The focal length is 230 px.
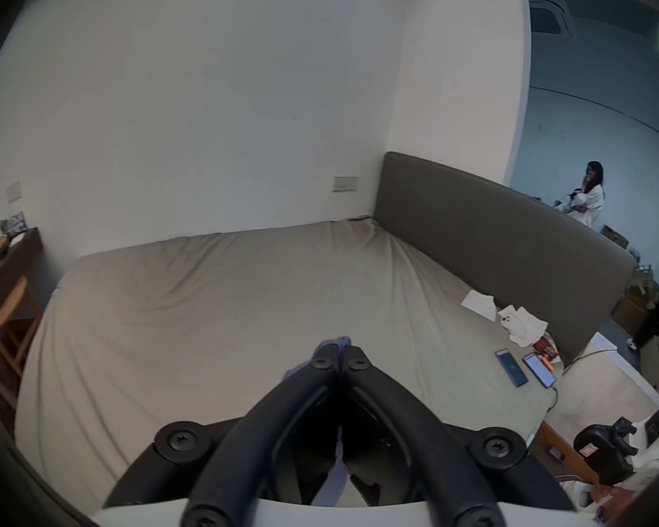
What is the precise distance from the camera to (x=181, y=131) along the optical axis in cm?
82.0

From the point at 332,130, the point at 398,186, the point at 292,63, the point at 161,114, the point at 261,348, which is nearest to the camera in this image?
the point at 261,348

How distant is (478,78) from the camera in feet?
2.268

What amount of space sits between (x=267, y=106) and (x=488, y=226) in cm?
120.0

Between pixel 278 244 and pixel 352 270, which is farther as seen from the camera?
pixel 278 244

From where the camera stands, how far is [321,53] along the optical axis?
87.3 cm

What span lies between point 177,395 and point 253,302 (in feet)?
1.370

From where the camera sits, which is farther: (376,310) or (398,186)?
(398,186)

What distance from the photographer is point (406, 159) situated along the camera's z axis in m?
1.196

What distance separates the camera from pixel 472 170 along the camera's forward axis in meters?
0.909

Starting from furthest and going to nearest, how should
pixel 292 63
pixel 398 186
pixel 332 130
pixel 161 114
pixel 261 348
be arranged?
pixel 398 186, pixel 332 130, pixel 292 63, pixel 161 114, pixel 261 348

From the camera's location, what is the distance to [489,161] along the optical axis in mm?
813

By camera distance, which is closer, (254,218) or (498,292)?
(498,292)

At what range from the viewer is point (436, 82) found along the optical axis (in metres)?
0.906

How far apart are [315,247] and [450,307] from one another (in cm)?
71.1

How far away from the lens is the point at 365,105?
1150 millimetres

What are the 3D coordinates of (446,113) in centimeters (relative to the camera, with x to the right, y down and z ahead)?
(61.3, -79.0, 93.2)

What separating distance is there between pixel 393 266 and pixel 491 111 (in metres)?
0.906

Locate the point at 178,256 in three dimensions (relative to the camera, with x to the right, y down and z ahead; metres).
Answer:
(-0.730, -0.024, 0.959)

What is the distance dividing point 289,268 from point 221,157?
0.658 m

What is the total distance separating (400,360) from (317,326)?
0.932ft

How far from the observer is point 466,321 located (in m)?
0.784

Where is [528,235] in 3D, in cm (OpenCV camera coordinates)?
(77.8, -9.6, 67.0)
